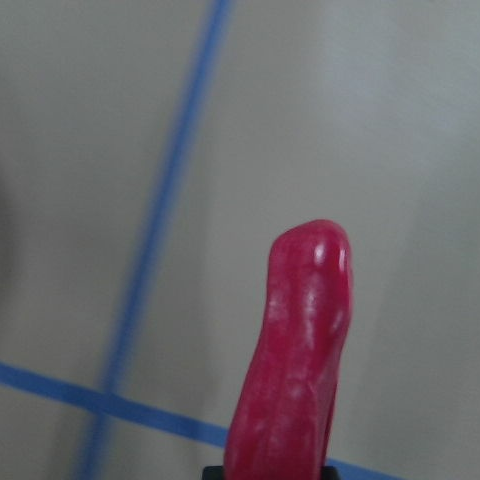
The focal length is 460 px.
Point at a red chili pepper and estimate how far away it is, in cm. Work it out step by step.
Location: (280, 427)
Edge pixels: (257, 346), (338, 361)
Apparent size = sqrt((338 - 257)^2 + (361 - 346)^2) = 82 px
Real size: about 2.4 cm
Depth = focal length * real size / apparent size = 460 * 2.4 / 82 = 13.5 cm
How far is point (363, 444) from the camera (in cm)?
25.1
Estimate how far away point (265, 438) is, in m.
0.129
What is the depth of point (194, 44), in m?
0.266
